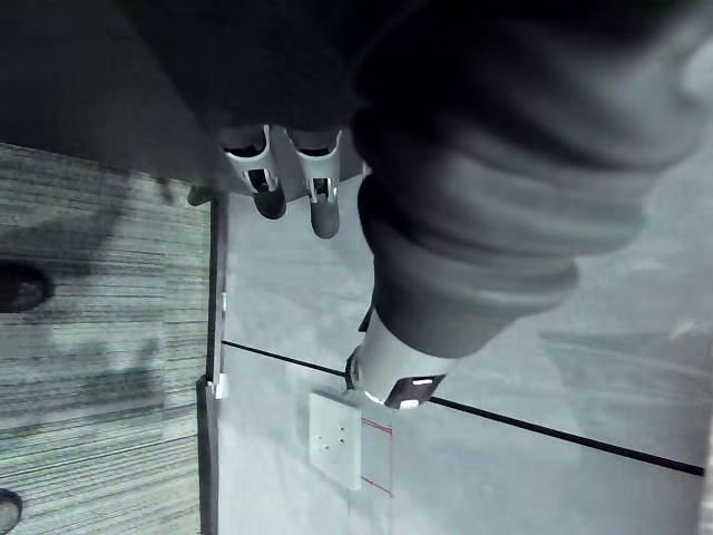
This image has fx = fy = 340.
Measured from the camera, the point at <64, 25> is 6.8 inches away.
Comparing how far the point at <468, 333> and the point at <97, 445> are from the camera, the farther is the point at <97, 445>.
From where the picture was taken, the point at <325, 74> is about 2.3 inches away.
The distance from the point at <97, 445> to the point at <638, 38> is 27.7 inches.
